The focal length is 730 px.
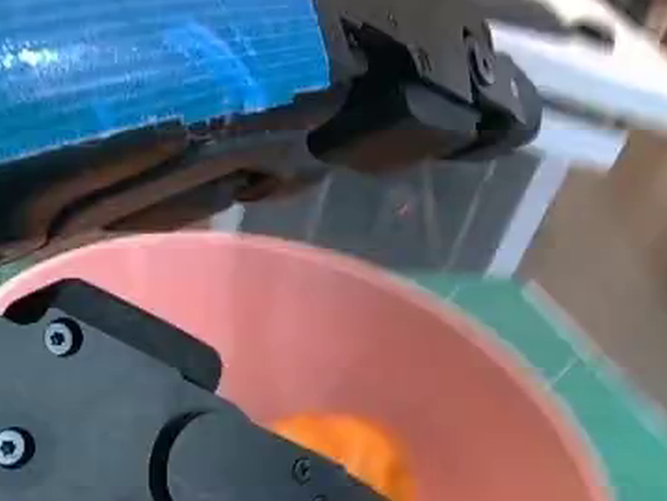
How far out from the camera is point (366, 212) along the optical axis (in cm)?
129.9

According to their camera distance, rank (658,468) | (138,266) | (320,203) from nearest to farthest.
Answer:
(138,266)
(658,468)
(320,203)

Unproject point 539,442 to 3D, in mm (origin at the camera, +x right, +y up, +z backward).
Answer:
(71, -66, -251)

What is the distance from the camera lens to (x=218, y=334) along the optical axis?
0.940 feet

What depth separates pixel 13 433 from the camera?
0.250 ft

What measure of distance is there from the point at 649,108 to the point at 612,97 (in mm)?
52

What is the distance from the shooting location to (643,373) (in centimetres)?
179.0

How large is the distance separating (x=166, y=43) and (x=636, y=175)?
10.576 ft

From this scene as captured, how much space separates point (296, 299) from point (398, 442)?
0.070 meters

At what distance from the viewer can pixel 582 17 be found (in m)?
1.237

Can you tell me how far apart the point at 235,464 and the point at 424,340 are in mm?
192

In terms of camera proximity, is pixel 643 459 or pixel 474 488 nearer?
pixel 474 488

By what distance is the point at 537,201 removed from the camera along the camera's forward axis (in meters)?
1.250

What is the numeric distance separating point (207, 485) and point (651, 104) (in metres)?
1.049

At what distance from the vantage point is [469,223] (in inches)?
50.48

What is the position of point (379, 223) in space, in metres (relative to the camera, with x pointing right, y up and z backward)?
(0.080, 0.045, -1.307)

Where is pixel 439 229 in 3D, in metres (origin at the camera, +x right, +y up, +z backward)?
(0.183, 0.035, -1.298)

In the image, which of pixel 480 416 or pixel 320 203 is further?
pixel 320 203

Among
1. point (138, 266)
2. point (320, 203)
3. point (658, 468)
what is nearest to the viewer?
point (138, 266)

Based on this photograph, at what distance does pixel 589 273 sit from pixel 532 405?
80.16 inches

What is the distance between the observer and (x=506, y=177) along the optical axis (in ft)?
4.024

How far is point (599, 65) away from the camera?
1.047 metres

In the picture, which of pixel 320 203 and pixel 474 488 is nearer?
pixel 474 488
